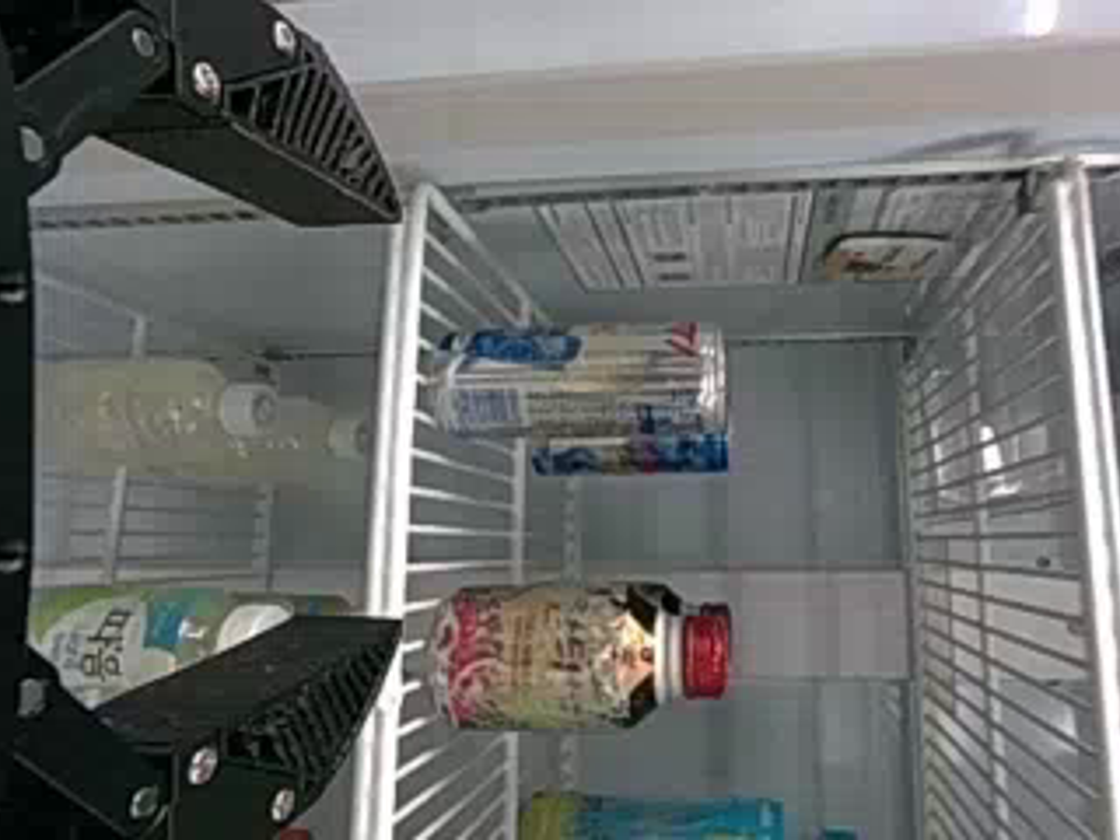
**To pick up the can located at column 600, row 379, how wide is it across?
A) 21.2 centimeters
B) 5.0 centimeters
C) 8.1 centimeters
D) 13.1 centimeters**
B)

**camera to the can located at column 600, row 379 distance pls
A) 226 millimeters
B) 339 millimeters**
B)

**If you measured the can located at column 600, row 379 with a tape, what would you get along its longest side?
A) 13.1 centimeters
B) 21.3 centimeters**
A)

